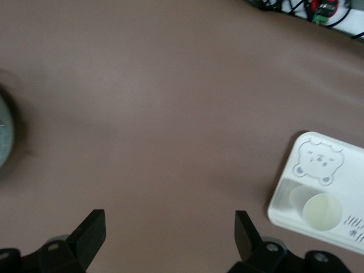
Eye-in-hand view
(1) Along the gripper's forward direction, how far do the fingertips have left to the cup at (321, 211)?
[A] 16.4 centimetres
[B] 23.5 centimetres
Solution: B
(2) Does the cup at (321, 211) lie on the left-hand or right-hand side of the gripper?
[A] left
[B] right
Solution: B
